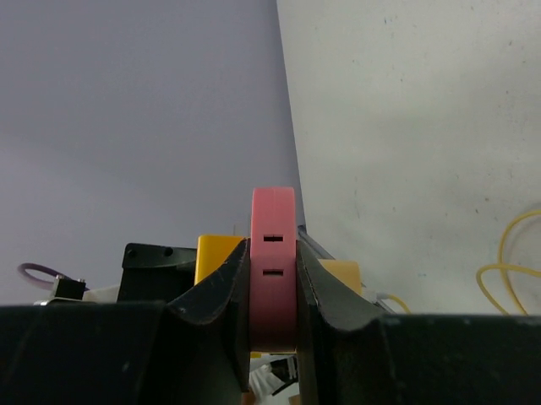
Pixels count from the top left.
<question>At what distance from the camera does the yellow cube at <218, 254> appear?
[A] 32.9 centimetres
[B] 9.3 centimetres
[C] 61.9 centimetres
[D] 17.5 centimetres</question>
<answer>D</answer>
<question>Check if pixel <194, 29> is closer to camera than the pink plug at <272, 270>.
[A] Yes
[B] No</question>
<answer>B</answer>
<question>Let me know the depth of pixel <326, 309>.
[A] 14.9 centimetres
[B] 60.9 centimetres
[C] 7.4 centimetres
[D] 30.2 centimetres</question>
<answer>C</answer>
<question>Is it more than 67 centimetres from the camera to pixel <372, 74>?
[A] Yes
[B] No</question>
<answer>B</answer>
